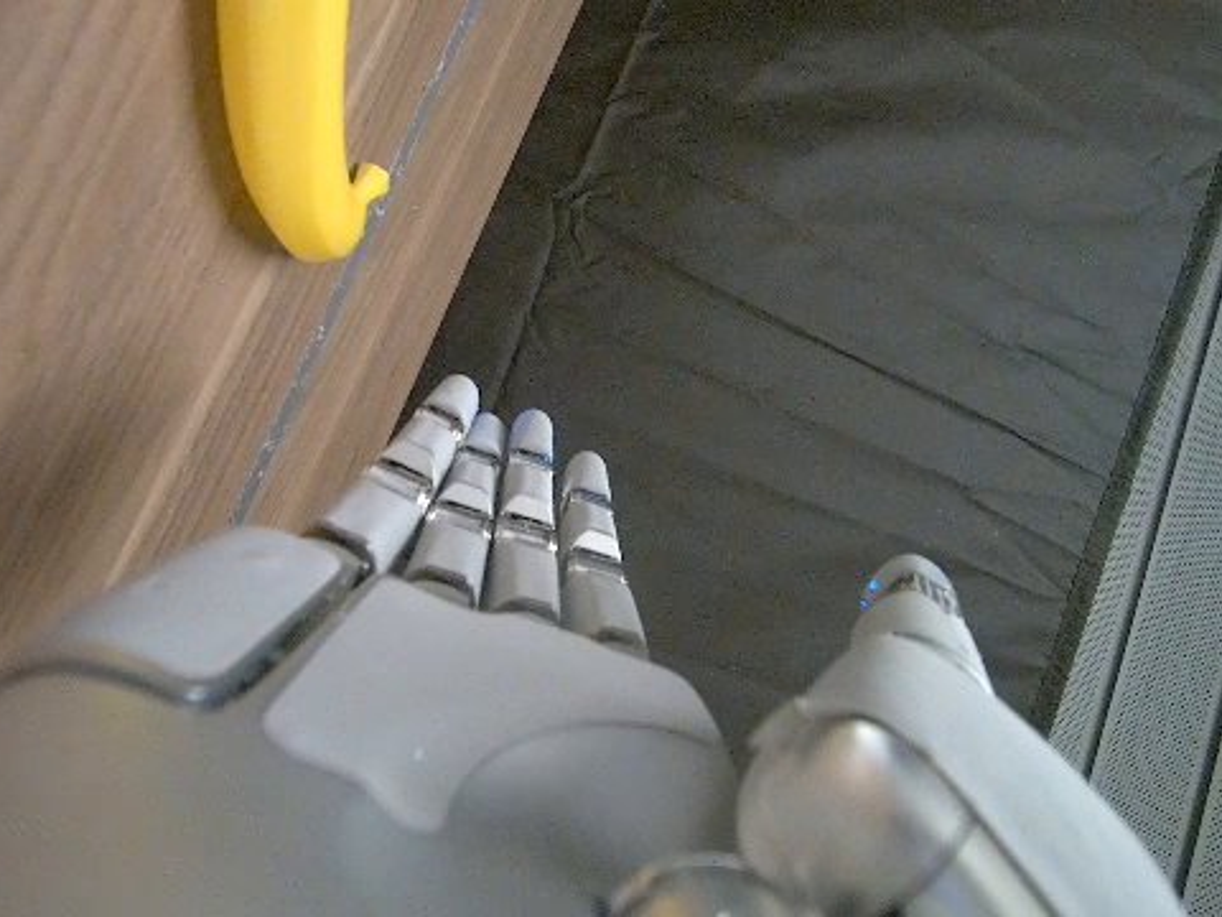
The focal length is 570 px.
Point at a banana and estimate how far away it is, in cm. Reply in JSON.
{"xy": [278, 103], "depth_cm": 18.1}
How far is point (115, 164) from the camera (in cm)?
16.1
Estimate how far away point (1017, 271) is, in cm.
70.4
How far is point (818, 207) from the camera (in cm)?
66.8
